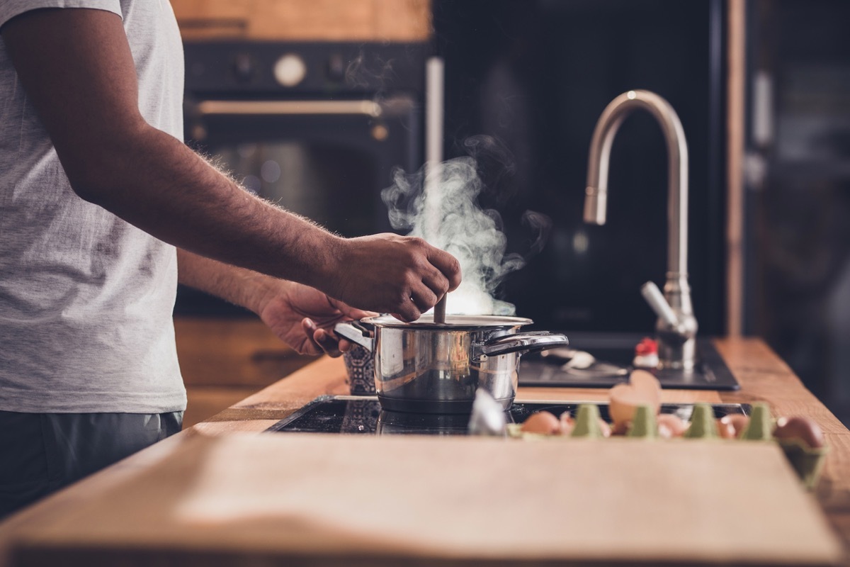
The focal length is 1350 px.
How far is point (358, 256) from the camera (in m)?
1.473
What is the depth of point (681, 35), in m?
3.190
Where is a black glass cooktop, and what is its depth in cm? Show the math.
Location: (416, 422)
Endpoints: (267, 429), (746, 409)
Size in pixels = √((746 − 267)² + (429 − 409)²) = 479 px
Physical size ≈ 54.4 cm
Distance = focal length × physical size ÷ size in pixels = 1350 × 54.4 ÷ 479 = 153.3 cm
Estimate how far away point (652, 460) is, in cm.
108.3
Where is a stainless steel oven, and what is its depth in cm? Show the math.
Location: (307, 128)
Endpoints: (188, 141), (420, 113)
Size in pixels = √((420 − 188)² + (141 − 113)²) = 234 px
Physical size ≈ 54.6 cm
Distance = focal length × physical size ÷ size in pixels = 1350 × 54.6 ÷ 234 = 315.0 cm
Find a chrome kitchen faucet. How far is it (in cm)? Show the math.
Location: (596, 203)
Endpoints: (625, 93), (686, 371)
Size in pixels = √((686 − 625)² + (371 − 93)²) = 285 px
Physical size ≈ 43.7 cm
Distance = focal length × physical size ÷ size in pixels = 1350 × 43.7 ÷ 285 = 207.0 cm
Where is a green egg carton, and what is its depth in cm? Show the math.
Location: (698, 431)
Endpoints: (510, 423), (826, 448)
Size in pixels = √((826 − 510)² + (448 − 423)²) = 317 px
Physical size ≈ 29.1 cm
Distance = focal length × physical size ÷ size in pixels = 1350 × 29.1 ÷ 317 = 123.9 cm
